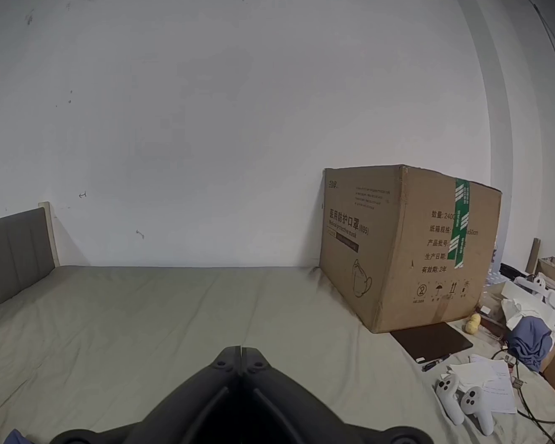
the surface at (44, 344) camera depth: 38.3 cm
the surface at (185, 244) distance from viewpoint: 112.0 cm
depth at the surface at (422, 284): 65.0 cm
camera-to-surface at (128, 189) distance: 102.2 cm
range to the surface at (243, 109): 105.7 cm
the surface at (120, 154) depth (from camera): 98.6 cm
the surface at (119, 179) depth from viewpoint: 100.6 cm
